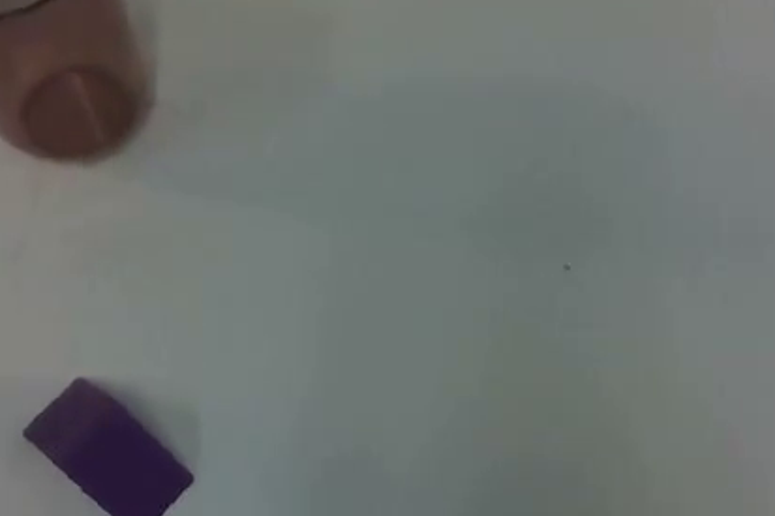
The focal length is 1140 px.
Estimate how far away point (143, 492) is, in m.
0.390
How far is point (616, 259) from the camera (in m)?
0.431
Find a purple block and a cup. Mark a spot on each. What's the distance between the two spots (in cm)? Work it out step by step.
Purple block: at (89, 434), depth ≈ 37.4 cm
Cup: at (42, 94), depth ≈ 39.6 cm
Offset in the image plane ≈ 11.8 cm
Depth offset = 39.6 - 37.4 = 2.2 cm
Total distance = sqrt(offset in the image plane^2 + depth offset^2) = sqrt(11.8^2 + 2.2^2) = 12.0 cm
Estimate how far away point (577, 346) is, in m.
0.419
